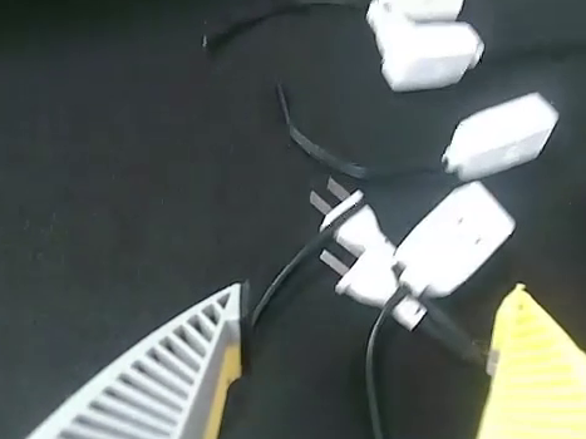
Question: How far away from the viewer does pixel (316, 322) sit (centimetres)? Answer in JSON.
Answer: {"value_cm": 24.0}

Question: Would you say pixel (436, 105) or pixel (121, 262) is farther from the camera? Answer in JSON.
Answer: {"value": "pixel (436, 105)"}

Question: Tell me the distance from the viewpoint to pixel (325, 272). [centimetres] Answer in JSON.
Answer: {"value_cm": 25.1}

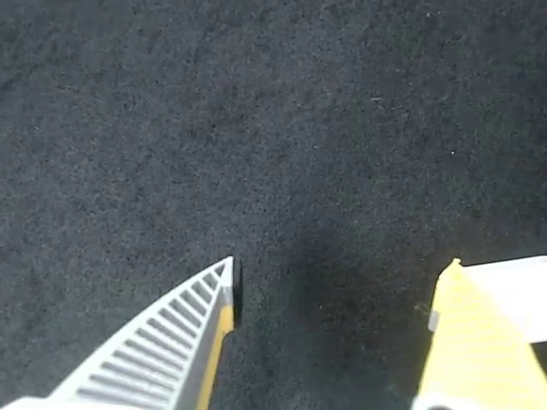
Question: How far away from the viewer does pixel (465, 356) sit (centimetres)? Answer in JSON.
Answer: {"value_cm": 8.6}

Question: Would you say pixel (154, 27) or pixel (477, 392) is farther from the camera? Answer in JSON.
Answer: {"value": "pixel (154, 27)"}

Question: Tell me the distance from the viewpoint to pixel (131, 340). [centimetres] Answer in JSON.
Answer: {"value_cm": 9.4}

